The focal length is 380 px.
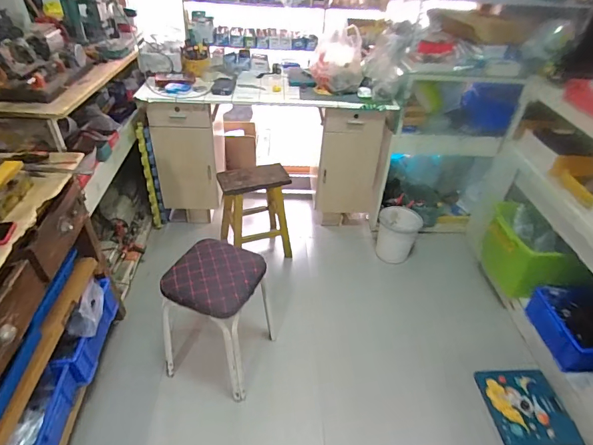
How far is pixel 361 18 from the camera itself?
190.3cm

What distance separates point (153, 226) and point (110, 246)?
370 millimetres

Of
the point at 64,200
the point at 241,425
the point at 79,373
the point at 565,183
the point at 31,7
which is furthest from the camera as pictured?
the point at 31,7

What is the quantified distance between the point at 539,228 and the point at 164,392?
1.561 m

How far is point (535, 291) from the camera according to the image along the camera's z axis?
156.2cm

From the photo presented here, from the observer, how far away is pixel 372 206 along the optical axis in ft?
6.747

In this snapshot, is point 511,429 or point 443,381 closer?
point 511,429

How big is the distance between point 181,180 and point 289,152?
1.026 meters

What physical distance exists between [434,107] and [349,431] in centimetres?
149.8

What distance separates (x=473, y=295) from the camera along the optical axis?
6.067 feet

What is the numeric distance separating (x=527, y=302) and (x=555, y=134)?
28.70 inches

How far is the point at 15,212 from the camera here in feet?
3.166

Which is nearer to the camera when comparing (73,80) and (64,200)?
(64,200)

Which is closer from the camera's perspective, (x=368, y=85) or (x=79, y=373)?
(x=79, y=373)

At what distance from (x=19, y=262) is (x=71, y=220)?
24.8 cm

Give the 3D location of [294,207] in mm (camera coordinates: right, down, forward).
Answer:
(-10, -91, 2306)

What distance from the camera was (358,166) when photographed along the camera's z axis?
1.931m

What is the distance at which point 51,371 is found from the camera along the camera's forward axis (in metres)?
1.152

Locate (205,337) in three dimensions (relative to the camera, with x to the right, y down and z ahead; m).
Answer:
(-0.364, 0.460, 1.524)

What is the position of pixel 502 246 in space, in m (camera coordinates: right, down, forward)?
(0.912, 0.105, 1.688)

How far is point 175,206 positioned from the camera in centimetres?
201.7

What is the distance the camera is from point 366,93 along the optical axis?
1748 millimetres

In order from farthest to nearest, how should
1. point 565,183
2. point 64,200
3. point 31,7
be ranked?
point 31,7
point 565,183
point 64,200
